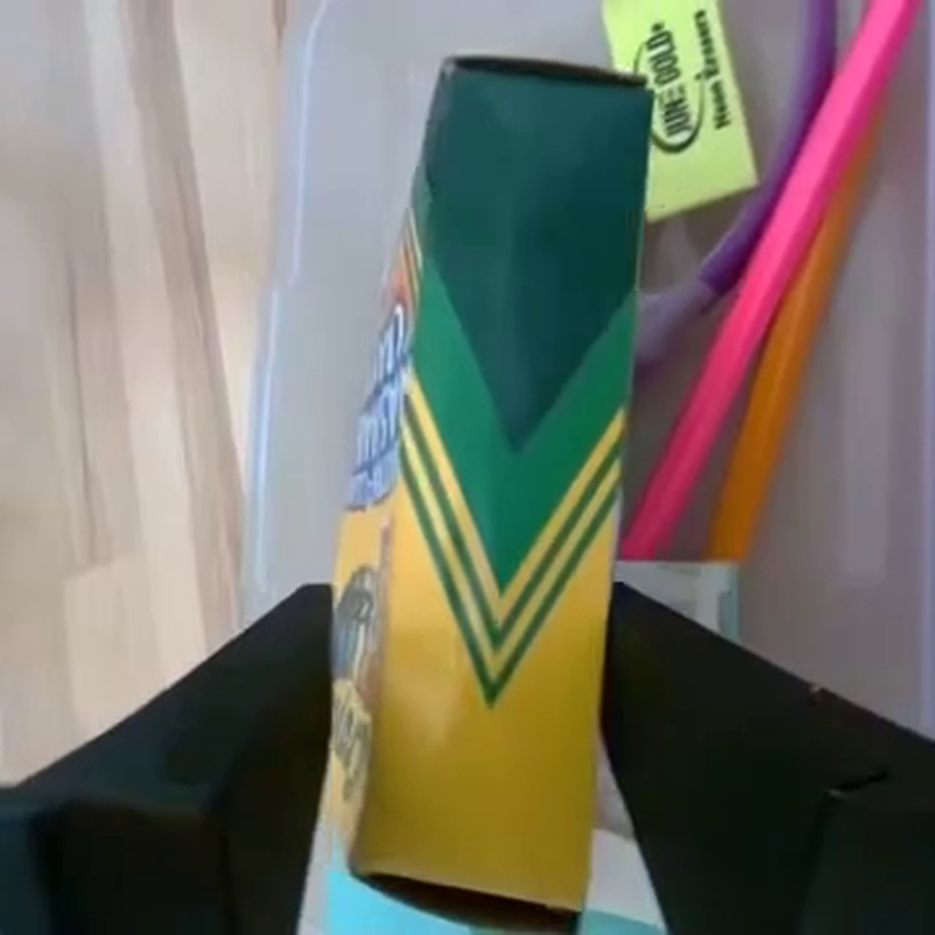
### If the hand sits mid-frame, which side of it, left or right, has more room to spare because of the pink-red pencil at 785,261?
Left

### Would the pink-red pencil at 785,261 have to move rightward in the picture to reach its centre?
No

